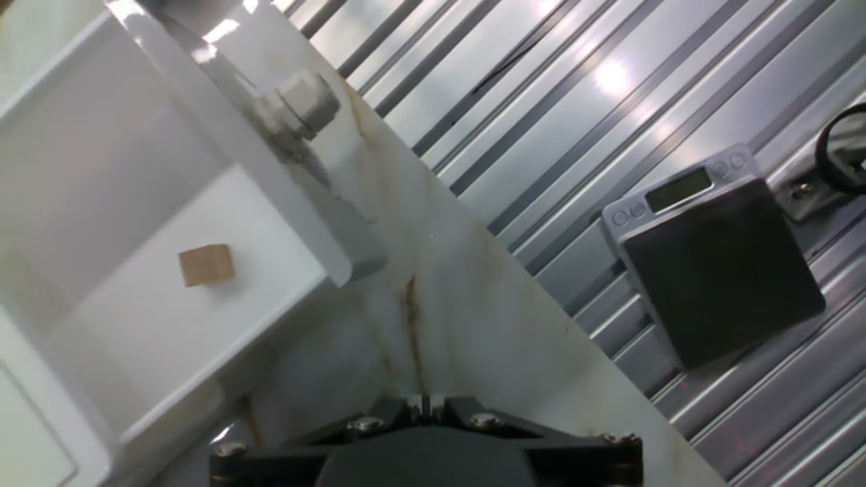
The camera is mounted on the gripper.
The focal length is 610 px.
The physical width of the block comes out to 2.6 centimeters.
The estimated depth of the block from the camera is 33.3 centimeters.
